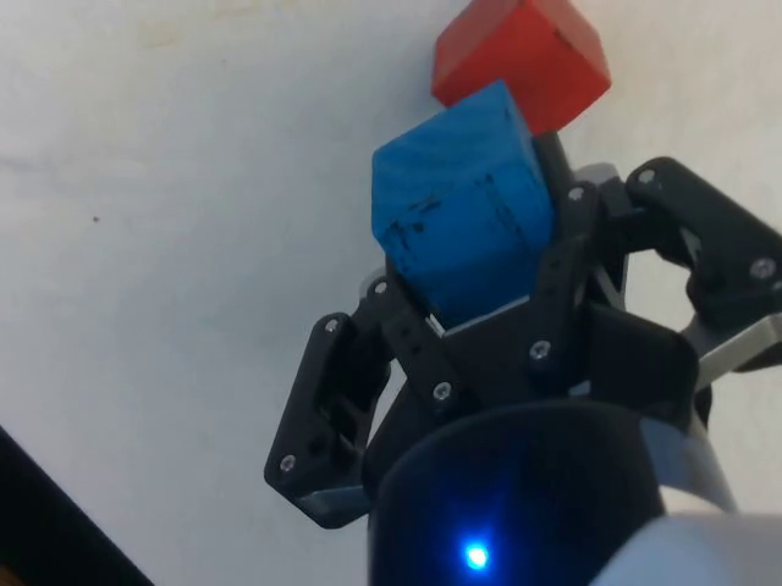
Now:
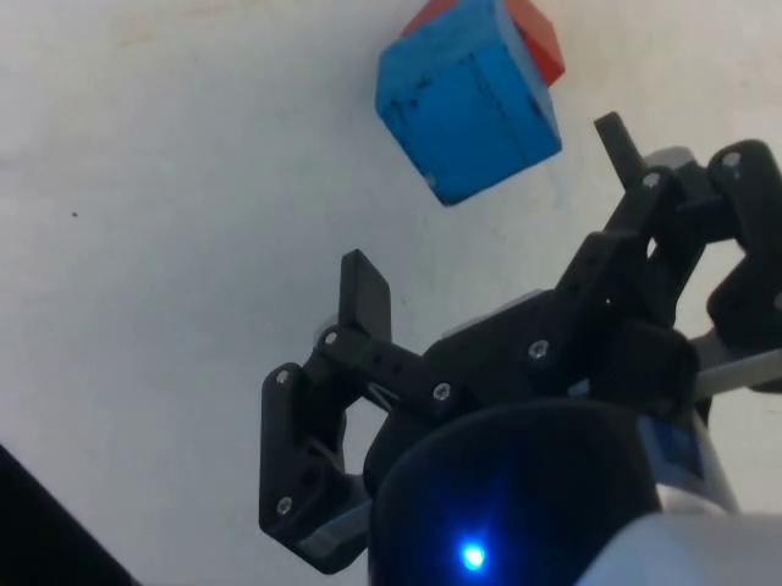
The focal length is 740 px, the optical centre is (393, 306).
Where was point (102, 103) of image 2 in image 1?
[128, 105]
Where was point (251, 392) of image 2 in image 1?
[272, 398]
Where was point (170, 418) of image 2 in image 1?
[190, 420]
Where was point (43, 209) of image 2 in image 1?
[67, 210]
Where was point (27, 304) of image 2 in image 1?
[50, 304]
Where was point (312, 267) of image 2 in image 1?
[338, 277]
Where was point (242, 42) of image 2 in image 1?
[273, 47]
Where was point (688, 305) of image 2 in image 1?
hidden
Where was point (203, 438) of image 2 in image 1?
[223, 442]
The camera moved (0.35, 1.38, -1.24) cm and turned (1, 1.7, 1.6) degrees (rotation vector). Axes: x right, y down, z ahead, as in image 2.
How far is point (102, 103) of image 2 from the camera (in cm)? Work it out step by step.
In image 1: (128, 105)
Lens distortion: small
Corrected for the turn = (128, 105) rotated by (-1, -1.7, -1.6) degrees = (99, 124)
Shift in y = 124 − 103 = 21 px
Pixels from centre = 124 − 306 = -182 px
Depth = (focal length × move down − pixels from centre × move ahead) / shift = (740 × 1.38 − (-182) × (-1.24)) / 21 = (1021.2 − 225.68) / 21 = 795.52 / 21 = 37.9 cm
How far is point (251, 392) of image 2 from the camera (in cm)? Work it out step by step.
In image 1: (272, 398)
Lens distortion: small
Corrected for the turn = (272, 398) rotated by (-1, -1.7, -1.6) degrees = (252, 415)
Shift in y = 415 − 392 = 23 px
Pixels from centre = 415 − 306 = 109 px
Depth = (focal length × move down − pixels from centre × move ahead) / shift = (740 × 1.38 − 109 × (-1.24)) / 23 = (1021.2 − (-135.16)) / 23 = 1156.36 / 23 = 50.3 cm
